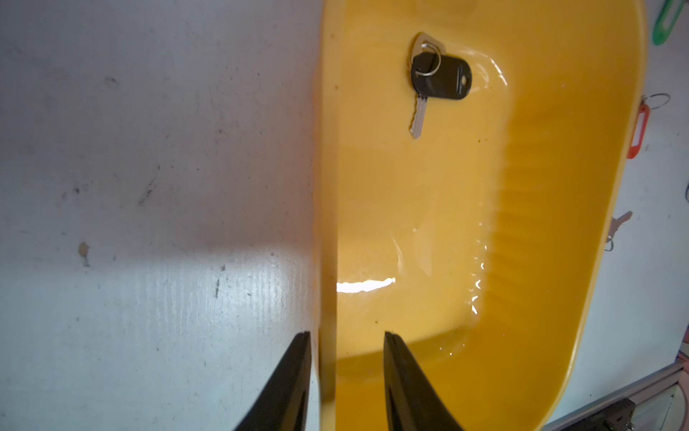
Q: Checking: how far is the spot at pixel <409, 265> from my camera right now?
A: 17 centimeters
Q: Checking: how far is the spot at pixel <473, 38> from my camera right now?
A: 14 centimeters
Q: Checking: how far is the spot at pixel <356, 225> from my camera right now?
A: 15 centimeters
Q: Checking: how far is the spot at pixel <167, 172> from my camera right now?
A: 11 centimeters
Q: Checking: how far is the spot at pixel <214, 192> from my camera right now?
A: 12 centimeters
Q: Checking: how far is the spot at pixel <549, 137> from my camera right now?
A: 15 centimeters
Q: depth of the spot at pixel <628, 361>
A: 35 centimeters
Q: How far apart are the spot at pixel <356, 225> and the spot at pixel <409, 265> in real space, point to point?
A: 5 centimeters
